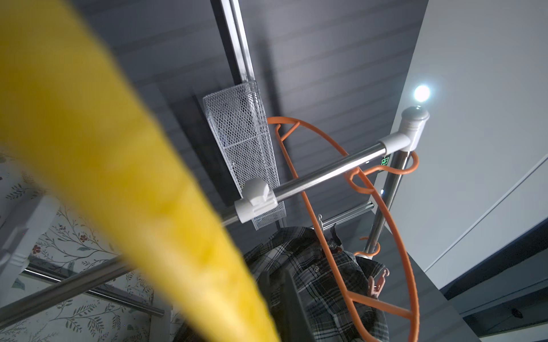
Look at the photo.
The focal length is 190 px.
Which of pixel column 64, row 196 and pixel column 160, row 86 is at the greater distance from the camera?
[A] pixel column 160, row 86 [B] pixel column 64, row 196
A

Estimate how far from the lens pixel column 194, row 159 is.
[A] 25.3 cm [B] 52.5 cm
B

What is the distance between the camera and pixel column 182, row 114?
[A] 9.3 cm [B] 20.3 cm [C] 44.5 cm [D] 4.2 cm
C

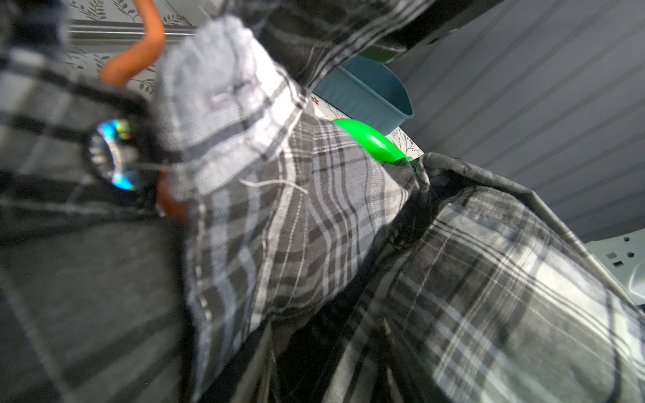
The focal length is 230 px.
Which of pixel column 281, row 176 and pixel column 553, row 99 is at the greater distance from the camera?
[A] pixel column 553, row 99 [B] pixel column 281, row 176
A

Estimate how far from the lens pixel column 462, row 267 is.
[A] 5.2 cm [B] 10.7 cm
B

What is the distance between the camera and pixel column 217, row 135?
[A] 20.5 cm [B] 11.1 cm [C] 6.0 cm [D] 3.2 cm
C

